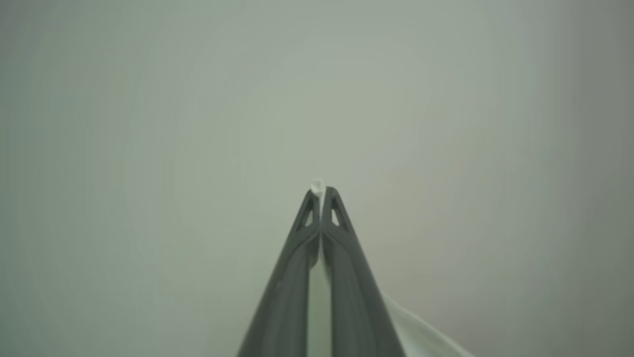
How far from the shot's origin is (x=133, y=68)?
0.908 ft

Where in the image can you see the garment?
(421, 334)

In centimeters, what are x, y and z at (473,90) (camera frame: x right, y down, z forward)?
(27.7, -17.6, 42.0)

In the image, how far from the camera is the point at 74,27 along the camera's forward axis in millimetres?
253

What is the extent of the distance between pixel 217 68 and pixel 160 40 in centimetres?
7.1

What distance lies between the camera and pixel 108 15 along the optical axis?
26.2 centimetres

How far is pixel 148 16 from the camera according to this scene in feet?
0.903

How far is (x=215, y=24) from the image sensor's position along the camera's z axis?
0.296m

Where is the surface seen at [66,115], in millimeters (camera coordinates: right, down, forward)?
(-293, -85, 260)

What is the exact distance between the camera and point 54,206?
26.1 centimetres

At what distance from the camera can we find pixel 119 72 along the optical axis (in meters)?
0.272

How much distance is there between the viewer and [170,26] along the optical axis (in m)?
0.283
